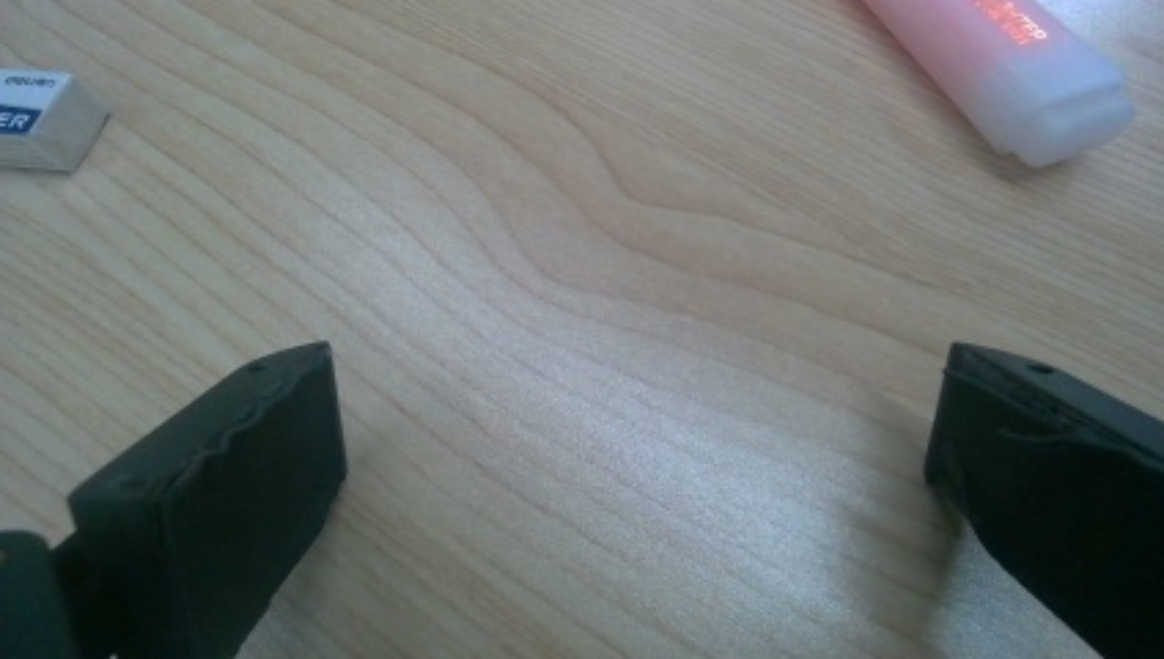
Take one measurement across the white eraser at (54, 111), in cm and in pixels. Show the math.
Real size ≈ 1.9 cm
Opposite edges: (54, 72), (54, 168)
Size in the image = 168 − 72 = 96 px
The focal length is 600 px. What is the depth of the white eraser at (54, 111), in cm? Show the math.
Distance from the camera = focal length × real size ÷ size in the image = 600 × 1.9 ÷ 96 = 11.9 cm
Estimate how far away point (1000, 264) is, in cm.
11.3
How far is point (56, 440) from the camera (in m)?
0.098
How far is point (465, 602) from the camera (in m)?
0.088
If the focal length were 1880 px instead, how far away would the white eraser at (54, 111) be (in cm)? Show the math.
Distance from the camera = focal length × real size ÷ size in the image = 1880 × 1.9 ÷ 96 = 37.2 cm
